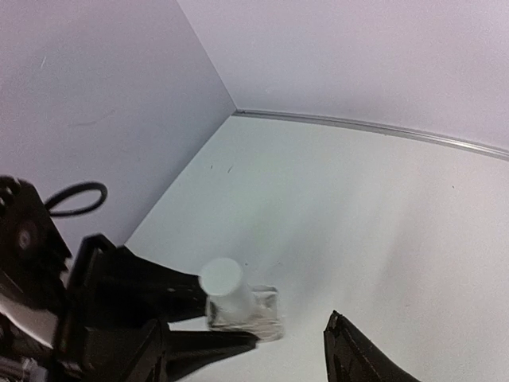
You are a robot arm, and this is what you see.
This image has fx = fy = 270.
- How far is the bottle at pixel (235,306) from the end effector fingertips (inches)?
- 0.5 in.
